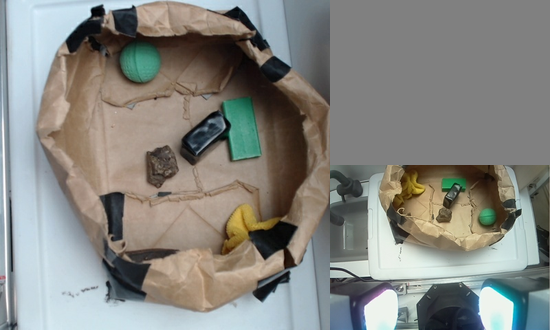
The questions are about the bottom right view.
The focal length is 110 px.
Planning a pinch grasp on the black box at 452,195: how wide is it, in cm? 2.3 cm.
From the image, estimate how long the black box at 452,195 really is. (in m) 0.061 m.
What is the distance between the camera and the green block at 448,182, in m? 0.288 m.
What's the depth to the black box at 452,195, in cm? 26.3 cm.
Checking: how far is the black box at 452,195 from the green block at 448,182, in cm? 5.3 cm.
